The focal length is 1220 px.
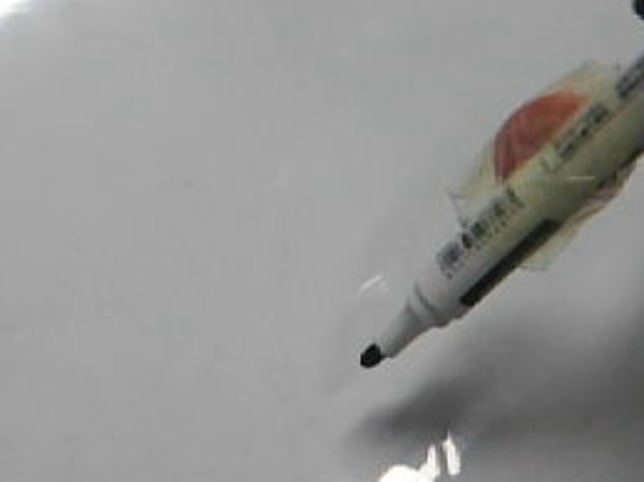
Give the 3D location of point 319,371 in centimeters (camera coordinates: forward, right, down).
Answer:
(29.4, -0.1, 3.2)

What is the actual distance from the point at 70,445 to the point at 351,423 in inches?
2.62

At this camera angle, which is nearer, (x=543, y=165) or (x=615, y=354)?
(x=543, y=165)

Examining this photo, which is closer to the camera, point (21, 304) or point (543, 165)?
point (543, 165)

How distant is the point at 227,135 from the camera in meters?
0.310

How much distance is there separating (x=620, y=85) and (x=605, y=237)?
9.5cm

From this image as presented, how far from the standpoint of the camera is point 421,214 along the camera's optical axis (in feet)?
1.032

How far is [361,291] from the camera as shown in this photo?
0.303 m

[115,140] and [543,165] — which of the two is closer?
[543,165]

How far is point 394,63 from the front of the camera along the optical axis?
0.328 meters

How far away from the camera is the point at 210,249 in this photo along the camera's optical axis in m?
0.298

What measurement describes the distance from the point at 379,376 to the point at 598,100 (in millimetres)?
93

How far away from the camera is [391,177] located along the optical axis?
31.6cm

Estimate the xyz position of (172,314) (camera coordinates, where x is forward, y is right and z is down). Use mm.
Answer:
(290, -36, 17)

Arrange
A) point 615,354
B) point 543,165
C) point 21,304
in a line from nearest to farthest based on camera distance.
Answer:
point 543,165 < point 21,304 < point 615,354

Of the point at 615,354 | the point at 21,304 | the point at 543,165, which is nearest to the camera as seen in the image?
the point at 543,165

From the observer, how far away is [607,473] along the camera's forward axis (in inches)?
11.91

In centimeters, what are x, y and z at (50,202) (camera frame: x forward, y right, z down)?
(29.3, -6.5, -0.9)

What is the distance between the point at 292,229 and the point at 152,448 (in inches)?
2.57

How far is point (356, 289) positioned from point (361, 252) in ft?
0.033

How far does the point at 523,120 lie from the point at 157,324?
3.86 inches

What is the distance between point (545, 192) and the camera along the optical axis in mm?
240

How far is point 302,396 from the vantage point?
11.45 inches
